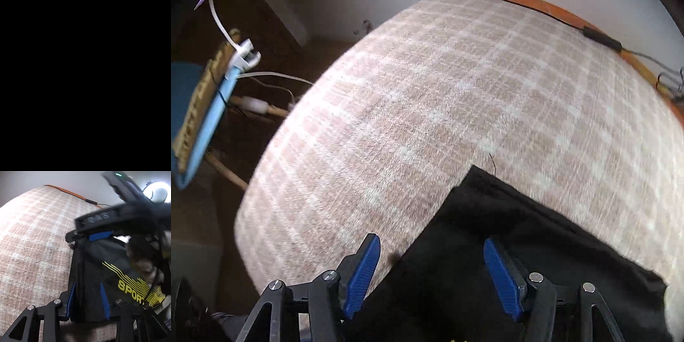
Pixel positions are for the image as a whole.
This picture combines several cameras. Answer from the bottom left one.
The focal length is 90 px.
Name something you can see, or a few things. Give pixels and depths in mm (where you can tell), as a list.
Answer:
- pink checked blanket (23,236): 133 mm
- bright ring lamp (157,193)
- black pants (97,265): 181 mm

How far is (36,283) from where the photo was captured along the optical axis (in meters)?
0.106

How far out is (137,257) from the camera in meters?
0.095

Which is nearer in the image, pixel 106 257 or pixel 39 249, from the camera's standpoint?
pixel 39 249

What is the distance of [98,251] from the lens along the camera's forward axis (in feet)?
0.688

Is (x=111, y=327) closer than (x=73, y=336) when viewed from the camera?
No

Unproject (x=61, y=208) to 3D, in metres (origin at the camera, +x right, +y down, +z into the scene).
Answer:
(-0.080, -0.159, 0.263)

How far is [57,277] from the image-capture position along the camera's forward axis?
0.128 meters

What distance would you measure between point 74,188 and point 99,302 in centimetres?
57.6

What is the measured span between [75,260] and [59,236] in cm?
6.6

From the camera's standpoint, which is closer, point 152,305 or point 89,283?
point 89,283

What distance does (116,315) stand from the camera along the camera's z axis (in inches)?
2.44

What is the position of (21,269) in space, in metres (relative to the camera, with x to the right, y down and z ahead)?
(-0.089, 0.017, 0.104)

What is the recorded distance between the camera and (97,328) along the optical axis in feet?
0.351

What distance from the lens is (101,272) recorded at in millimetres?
174

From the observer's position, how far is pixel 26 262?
11.4 centimetres

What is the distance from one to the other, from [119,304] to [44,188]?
522mm

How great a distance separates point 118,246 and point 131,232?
7.28 inches
